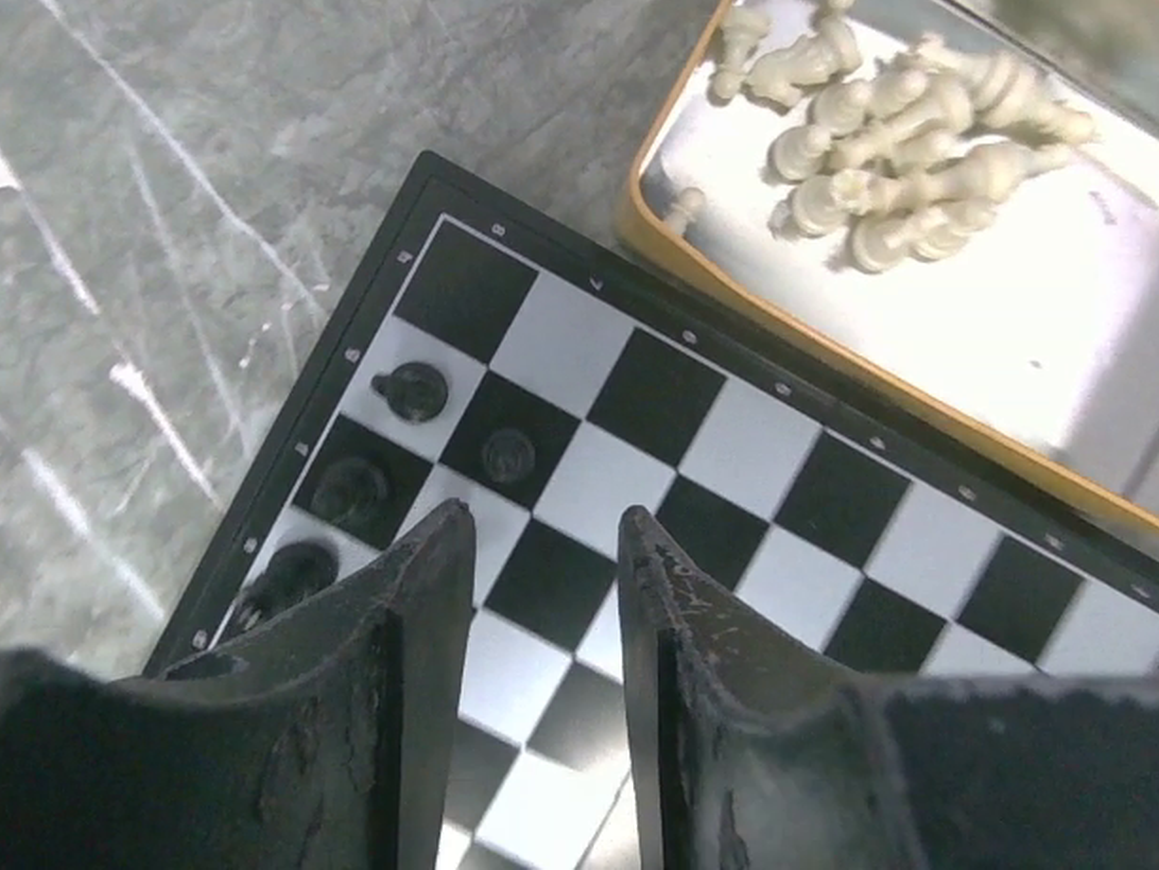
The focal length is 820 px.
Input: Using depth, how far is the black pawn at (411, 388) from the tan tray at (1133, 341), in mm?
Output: 227 millimeters
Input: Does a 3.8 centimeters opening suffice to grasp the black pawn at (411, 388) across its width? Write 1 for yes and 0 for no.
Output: 1
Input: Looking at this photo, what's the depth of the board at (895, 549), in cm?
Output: 24.5 centimeters
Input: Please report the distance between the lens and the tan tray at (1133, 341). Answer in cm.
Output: 25.8 centimeters
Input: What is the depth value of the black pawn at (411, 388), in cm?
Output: 23.1 centimeters
